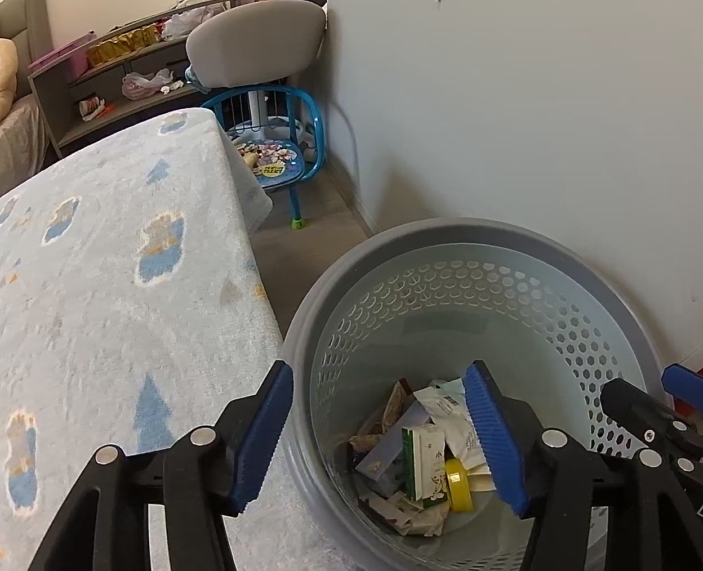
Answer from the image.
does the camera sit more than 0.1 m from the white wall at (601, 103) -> Yes
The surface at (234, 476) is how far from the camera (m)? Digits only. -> 0.066
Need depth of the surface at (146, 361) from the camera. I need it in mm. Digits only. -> 206
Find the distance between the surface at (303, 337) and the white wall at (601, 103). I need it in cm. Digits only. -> 32.1
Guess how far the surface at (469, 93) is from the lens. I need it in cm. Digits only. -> 39.0
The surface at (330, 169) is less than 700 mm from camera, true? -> No
